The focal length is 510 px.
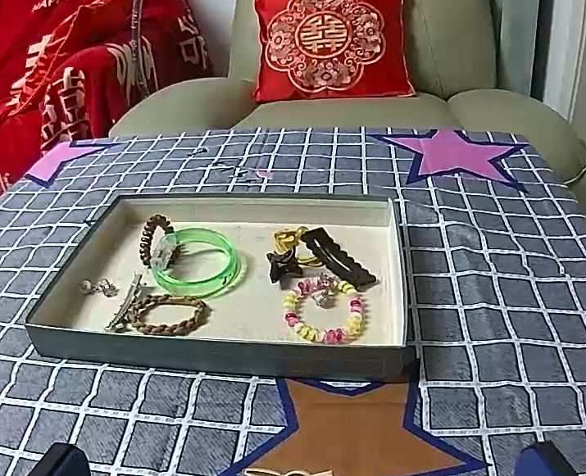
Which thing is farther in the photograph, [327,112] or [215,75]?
[215,75]

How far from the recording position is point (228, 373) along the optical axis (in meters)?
0.35

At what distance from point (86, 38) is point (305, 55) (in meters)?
0.58

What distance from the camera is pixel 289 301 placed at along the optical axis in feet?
1.31

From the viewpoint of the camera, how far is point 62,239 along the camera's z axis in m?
0.52

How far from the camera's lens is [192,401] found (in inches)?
12.78

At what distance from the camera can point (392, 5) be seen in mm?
1245

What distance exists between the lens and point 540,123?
2.980 feet

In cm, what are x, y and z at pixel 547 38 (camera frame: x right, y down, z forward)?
(75.7, -62.9, 130.4)

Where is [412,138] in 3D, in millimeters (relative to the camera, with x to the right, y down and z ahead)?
(173, -149, 714)

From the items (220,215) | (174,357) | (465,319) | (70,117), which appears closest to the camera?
(174,357)

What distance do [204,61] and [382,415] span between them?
1.70 metres

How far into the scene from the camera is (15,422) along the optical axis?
12.23 inches

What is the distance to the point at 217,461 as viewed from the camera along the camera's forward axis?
0.28 meters

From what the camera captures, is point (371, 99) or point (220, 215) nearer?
point (220, 215)

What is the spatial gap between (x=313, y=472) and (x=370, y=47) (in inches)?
45.02

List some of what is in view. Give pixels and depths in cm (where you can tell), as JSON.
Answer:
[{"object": "green bangle", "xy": [198, 260]}, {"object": "shallow grey tray", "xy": [224, 355], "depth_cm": 33.4}, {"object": "pastel bead bracelet", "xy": [324, 316]}]

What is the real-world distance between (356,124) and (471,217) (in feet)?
1.94
